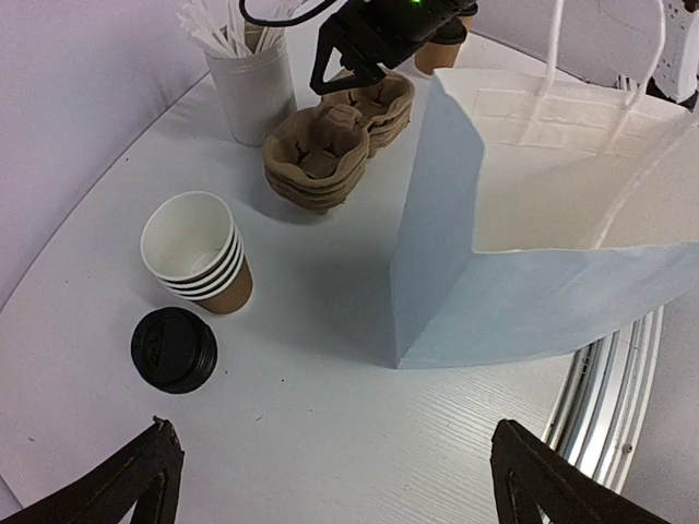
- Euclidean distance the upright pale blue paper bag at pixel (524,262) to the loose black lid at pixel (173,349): 33.1 centimeters
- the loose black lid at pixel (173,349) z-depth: 34.4 centimeters
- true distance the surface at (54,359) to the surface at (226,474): 27.9 centimeters
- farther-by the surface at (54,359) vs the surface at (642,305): 16.3 centimeters
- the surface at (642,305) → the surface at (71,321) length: 61.5 centimeters
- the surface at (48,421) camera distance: 34.0 centimeters
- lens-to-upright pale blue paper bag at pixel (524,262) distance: 14.0 centimeters
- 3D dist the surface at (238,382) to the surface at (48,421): 27.6 centimeters
